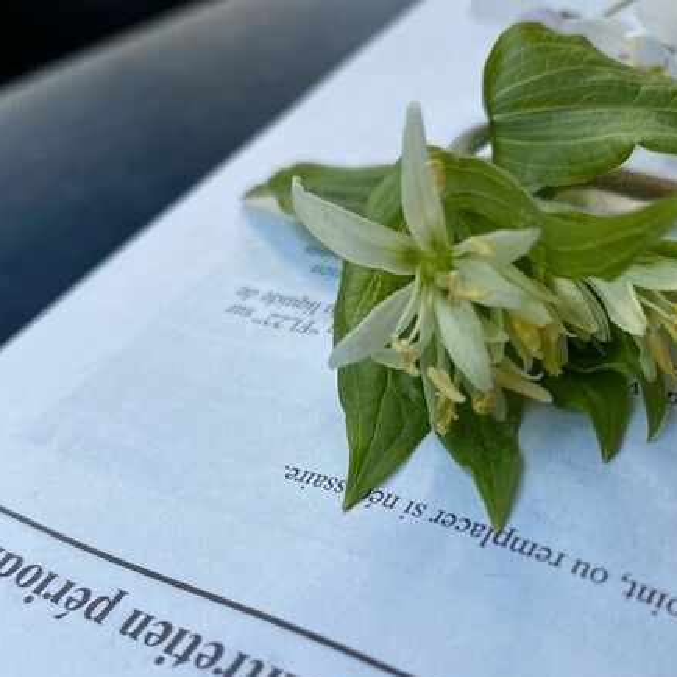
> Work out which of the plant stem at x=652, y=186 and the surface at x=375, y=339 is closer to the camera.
The surface at x=375, y=339, it seems.
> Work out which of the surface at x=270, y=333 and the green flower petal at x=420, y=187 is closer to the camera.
The green flower petal at x=420, y=187, it seems.
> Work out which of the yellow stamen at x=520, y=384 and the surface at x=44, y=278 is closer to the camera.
The yellow stamen at x=520, y=384, it seems.
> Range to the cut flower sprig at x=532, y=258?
Approximately 20.8 centimeters.
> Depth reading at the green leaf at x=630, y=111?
22.2 centimeters from the camera.
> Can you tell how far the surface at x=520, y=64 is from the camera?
Roughly 22.8 centimeters from the viewpoint.
